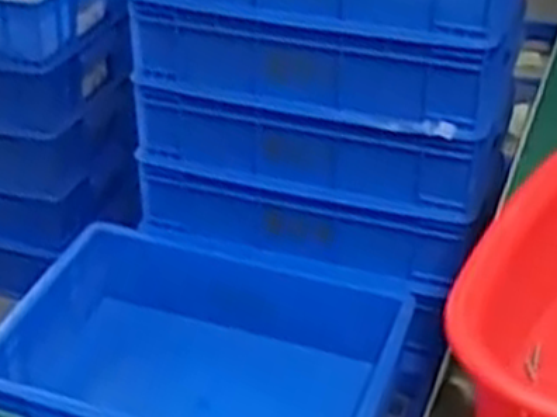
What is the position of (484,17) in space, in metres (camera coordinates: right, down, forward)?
(0.202, -0.188, 1.098)

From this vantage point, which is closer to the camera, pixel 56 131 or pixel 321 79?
pixel 321 79

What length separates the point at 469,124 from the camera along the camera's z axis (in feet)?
3.703

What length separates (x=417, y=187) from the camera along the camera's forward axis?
1.204 metres

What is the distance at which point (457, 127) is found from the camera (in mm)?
1138

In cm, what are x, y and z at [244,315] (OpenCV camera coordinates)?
(-4.1, 12.7, 133.5)

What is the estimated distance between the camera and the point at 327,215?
125.9 centimetres

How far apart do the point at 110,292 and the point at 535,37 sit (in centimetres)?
139.6

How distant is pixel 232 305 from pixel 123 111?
39.4 centimetres

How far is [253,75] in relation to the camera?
47.40 inches

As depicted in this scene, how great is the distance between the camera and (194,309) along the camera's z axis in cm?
134.4

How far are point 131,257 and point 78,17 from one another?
16.04 inches

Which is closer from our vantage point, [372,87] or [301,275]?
[372,87]

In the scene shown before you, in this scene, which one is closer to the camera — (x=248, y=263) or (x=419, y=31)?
(x=419, y=31)

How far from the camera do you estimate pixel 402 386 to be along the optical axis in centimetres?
131.4

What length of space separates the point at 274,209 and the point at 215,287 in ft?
0.434

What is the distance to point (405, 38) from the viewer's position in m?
1.117

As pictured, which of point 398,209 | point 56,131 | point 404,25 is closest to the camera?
point 404,25

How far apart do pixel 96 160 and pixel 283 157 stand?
44.2 cm

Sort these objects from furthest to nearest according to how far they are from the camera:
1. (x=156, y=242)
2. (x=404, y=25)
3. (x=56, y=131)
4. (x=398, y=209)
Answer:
1. (x=56, y=131)
2. (x=156, y=242)
3. (x=398, y=209)
4. (x=404, y=25)

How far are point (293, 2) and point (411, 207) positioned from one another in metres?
0.261

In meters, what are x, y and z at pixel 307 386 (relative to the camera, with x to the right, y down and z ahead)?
(0.033, 0.207, 1.305)

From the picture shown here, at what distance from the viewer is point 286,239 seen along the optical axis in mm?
1292
